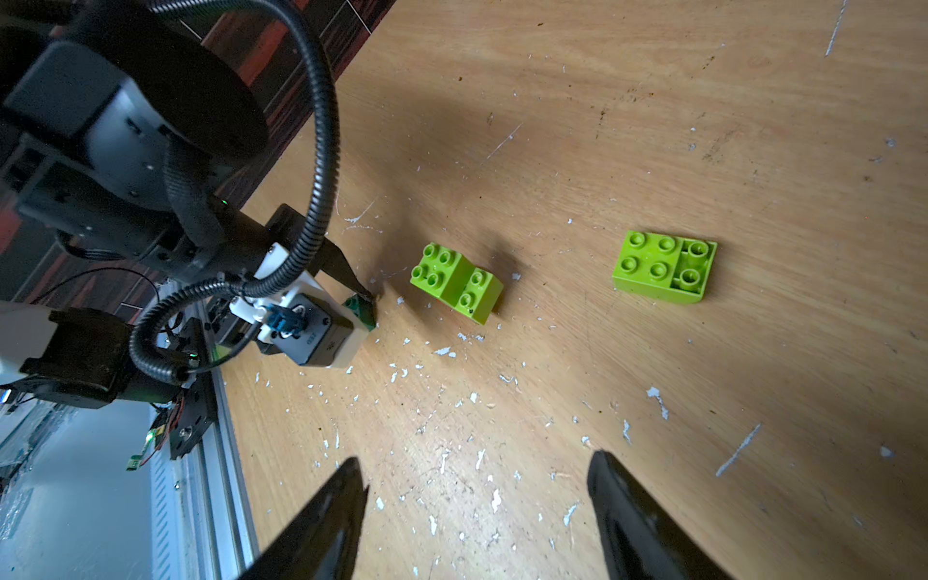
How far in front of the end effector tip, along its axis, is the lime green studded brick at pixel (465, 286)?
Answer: Looking down the gripper's axis, the fingertips are behind the lime green studded brick at pixel (465, 286) by 14.0 cm.
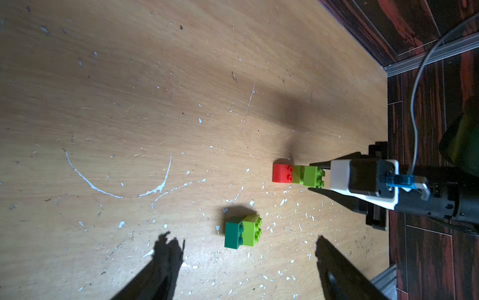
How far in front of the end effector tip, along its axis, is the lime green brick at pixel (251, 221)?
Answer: Looking down the gripper's axis, the fingertips are behind the lime green brick at pixel (251, 221) by 11.8 cm.
